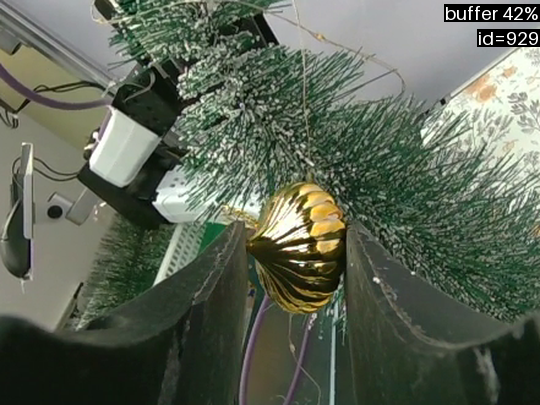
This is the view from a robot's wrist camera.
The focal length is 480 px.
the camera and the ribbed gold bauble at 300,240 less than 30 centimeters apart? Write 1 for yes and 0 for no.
1
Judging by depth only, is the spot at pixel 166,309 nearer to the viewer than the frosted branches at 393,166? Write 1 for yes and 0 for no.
1
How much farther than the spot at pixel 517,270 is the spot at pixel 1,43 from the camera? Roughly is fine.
56 centimeters
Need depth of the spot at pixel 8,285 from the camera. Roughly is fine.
212 centimeters
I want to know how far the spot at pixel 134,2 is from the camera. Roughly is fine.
18 centimeters
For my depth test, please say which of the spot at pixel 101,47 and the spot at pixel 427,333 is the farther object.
The spot at pixel 101,47
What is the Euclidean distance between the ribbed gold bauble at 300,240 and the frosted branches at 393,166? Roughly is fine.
7 centimeters
